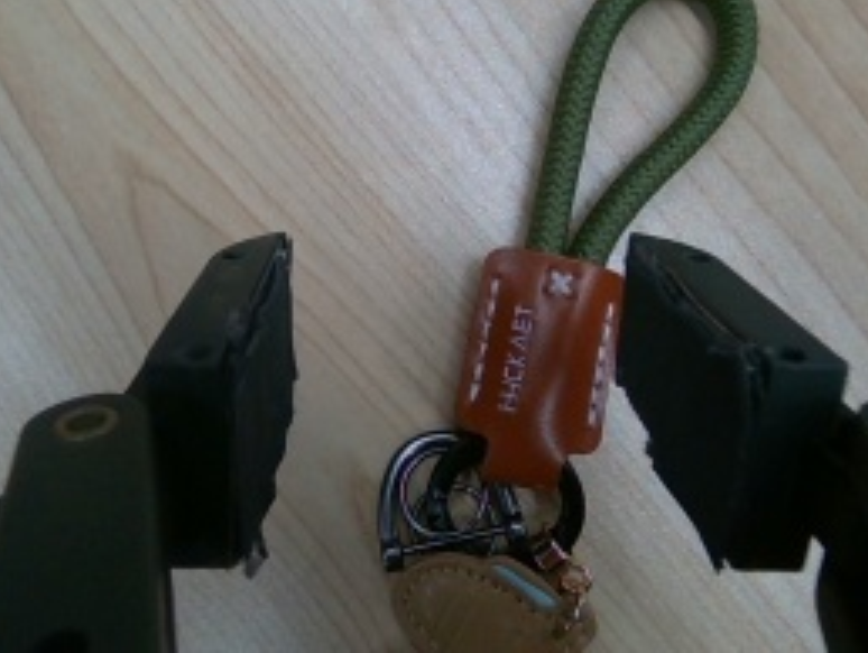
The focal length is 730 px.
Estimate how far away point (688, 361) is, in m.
0.080
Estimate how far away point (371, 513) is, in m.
0.134
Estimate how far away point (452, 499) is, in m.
0.131
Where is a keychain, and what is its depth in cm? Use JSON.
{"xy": [479, 540], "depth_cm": 12.7}
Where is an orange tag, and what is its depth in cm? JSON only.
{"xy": [536, 368], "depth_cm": 12.3}
